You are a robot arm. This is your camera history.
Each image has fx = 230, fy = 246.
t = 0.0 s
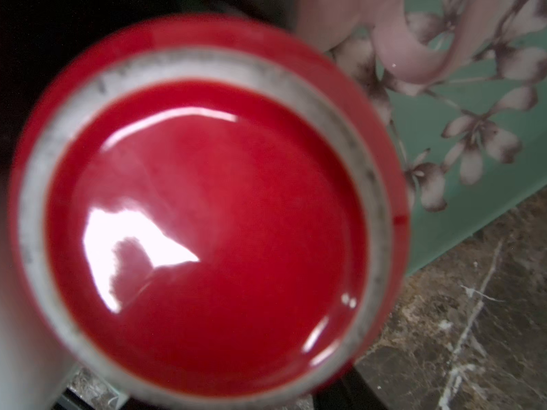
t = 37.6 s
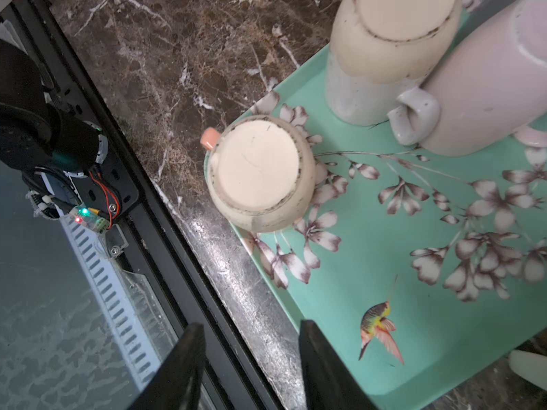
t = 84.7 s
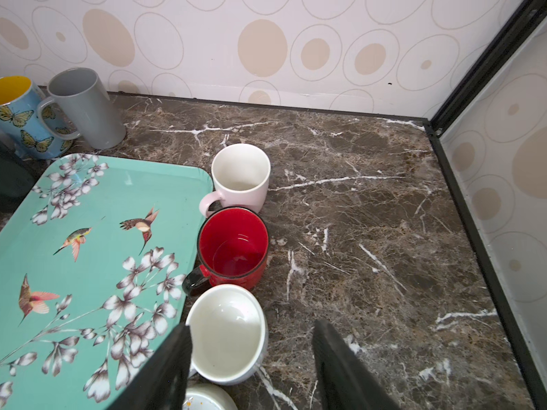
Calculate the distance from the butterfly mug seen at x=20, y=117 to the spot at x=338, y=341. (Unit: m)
0.534 m
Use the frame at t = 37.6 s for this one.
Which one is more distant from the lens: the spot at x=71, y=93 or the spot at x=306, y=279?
the spot at x=71, y=93
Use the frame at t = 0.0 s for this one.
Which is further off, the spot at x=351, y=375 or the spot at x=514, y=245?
the spot at x=514, y=245
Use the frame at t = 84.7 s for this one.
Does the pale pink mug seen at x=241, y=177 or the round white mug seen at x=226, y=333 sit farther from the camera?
the pale pink mug
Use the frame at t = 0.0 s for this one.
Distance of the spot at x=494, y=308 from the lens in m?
0.167 m
